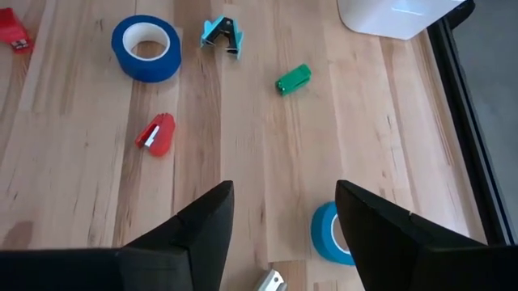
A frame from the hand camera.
Please identify whether the teal stapler remover or the red stapler at pixel [155, 134] is closer to the gripper's fingertips. Format: JSON Answer: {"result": "red stapler"}
Please say which is farther from the gripper's fingertips: the green stapler at pixel [293, 78] or the blue tape roll. Format: JSON Answer: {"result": "blue tape roll"}
